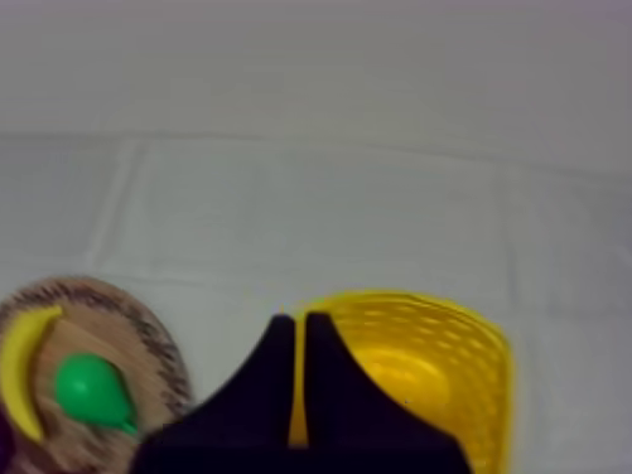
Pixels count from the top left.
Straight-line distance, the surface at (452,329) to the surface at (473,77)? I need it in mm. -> 276 mm.
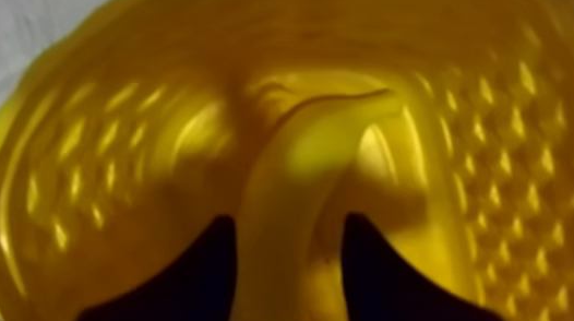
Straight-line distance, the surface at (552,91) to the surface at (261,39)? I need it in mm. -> 104 mm.
